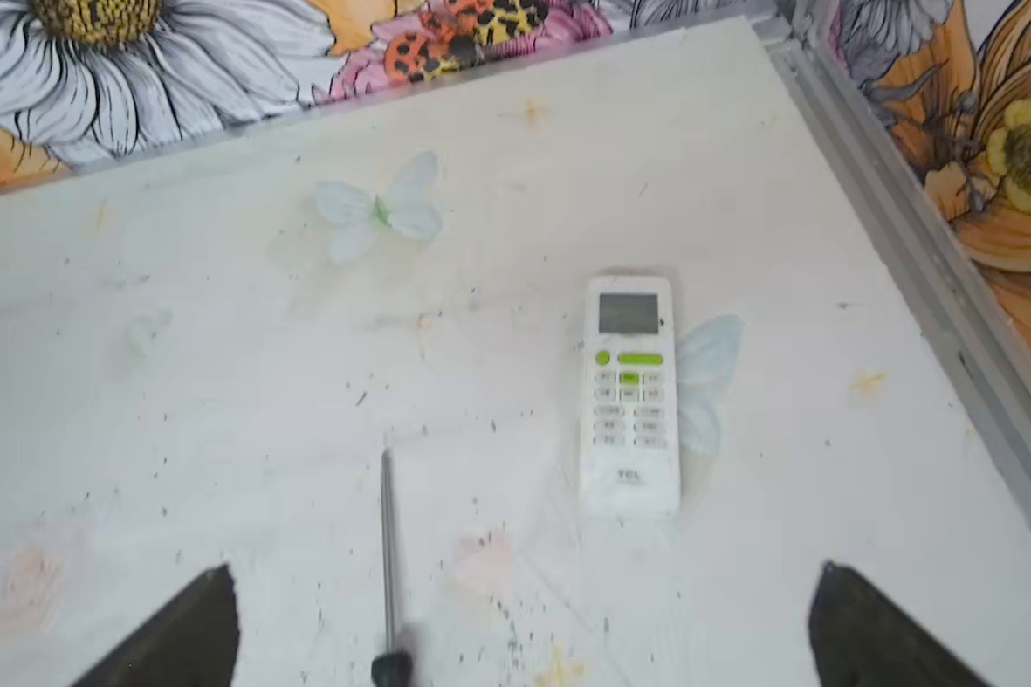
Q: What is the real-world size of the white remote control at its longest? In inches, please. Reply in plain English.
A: In the real world, the longest dimension of the white remote control is about 5.5 in.
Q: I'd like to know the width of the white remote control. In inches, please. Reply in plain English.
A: A grasp on the white remote control requires a jaw opening of about 2.2 in.
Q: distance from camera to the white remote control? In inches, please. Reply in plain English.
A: Measured from the camera, the white remote control is 13.8 in away.
